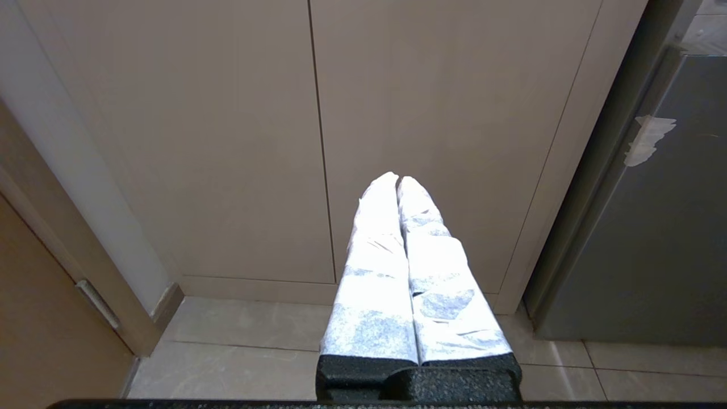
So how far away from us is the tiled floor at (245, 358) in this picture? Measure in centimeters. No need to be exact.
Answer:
about 99 cm
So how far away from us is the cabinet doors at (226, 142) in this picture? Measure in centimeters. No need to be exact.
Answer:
about 78 cm
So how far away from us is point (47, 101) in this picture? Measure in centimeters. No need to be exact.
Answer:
about 68 cm
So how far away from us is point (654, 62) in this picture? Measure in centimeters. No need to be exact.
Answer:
about 59 cm
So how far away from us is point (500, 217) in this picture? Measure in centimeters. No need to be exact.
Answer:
about 85 cm
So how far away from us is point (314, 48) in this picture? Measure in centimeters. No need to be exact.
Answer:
about 64 cm
